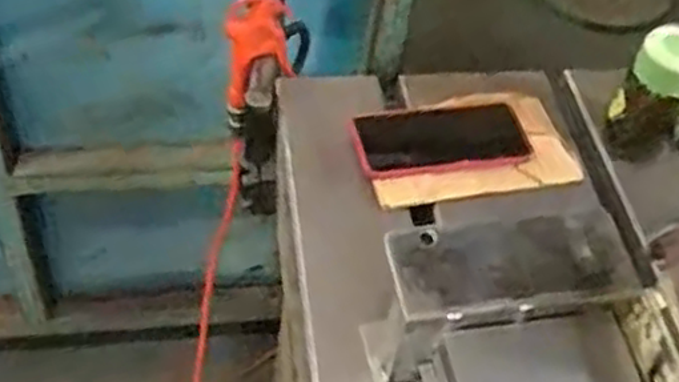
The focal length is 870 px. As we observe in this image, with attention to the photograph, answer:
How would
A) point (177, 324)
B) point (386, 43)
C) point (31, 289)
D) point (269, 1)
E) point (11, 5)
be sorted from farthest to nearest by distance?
point (177, 324)
point (31, 289)
point (386, 43)
point (11, 5)
point (269, 1)

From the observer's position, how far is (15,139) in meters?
1.32

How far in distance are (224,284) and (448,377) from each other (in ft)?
3.62

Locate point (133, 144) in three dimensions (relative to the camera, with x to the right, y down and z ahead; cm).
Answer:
(-32.9, -7.4, 136.8)

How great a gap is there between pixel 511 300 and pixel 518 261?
0.03 meters

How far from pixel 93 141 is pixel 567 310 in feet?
3.08

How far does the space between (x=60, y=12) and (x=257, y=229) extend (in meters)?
0.62

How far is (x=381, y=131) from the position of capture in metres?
0.84

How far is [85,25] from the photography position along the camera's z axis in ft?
3.78

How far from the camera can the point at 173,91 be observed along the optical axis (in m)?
1.30

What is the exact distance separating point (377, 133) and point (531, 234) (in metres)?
0.25

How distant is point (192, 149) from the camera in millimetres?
1396

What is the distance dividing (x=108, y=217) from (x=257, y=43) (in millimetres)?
676

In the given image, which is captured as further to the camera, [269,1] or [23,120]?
[23,120]

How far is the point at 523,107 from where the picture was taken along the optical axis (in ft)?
2.85

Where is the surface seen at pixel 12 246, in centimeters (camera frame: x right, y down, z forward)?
(-56.3, 9.7, 146.9)

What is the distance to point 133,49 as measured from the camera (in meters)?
1.21

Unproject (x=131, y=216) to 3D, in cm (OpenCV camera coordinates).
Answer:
(-35.8, 4.4, 147.8)

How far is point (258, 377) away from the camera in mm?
1801

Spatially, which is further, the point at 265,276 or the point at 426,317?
the point at 265,276

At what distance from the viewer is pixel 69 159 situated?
135.0 centimetres

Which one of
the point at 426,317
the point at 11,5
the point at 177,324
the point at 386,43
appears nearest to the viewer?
the point at 426,317

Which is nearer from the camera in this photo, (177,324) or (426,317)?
(426,317)
